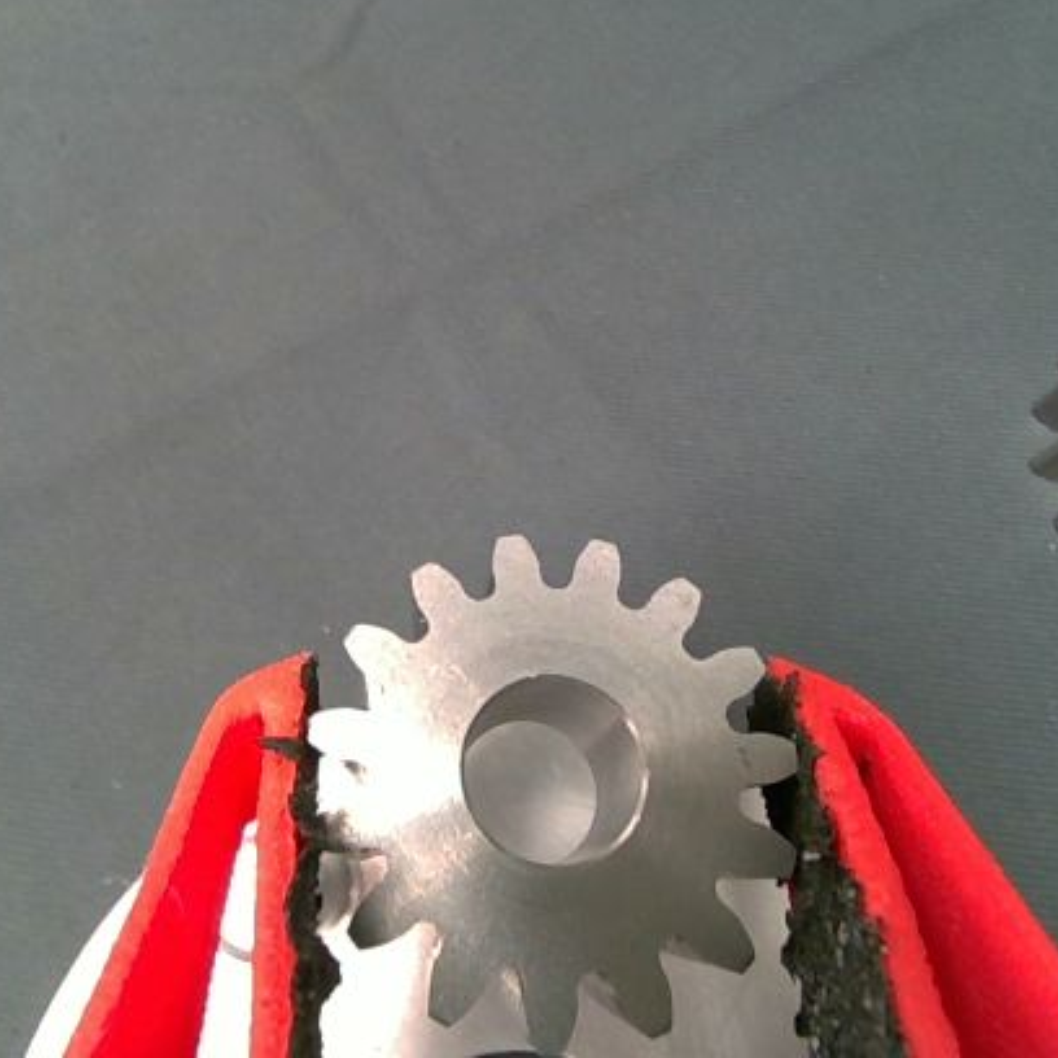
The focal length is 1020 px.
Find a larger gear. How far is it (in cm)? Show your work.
Location: (582, 667)
Edge pixels: (341, 838), (790, 742)
Apparent span = √((790 - 341)² + (838 - 742)²) = 459 px
Real span ≈ 3.7 cm
Distance = focal length × real span / apparent span = 1020 × 3.7 / 459 = 8.2 cm
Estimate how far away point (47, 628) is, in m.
0.162
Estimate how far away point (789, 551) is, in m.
0.163
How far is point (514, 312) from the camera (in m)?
0.179
